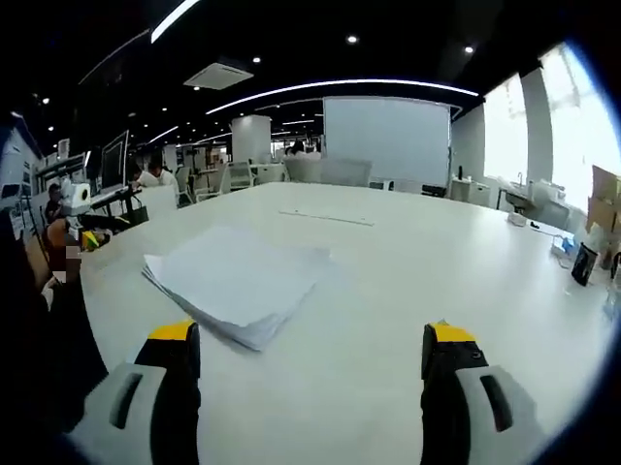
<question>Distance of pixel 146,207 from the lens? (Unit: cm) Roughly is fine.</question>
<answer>about 151 cm</answer>
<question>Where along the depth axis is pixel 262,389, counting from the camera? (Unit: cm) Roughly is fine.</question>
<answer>about 13 cm</answer>
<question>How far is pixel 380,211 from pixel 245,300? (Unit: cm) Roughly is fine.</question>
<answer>about 51 cm</answer>
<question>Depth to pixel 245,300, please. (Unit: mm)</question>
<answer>about 244 mm</answer>
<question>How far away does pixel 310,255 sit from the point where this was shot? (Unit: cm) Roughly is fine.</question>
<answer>about 35 cm</answer>
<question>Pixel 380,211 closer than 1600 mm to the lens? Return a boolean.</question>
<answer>true</answer>
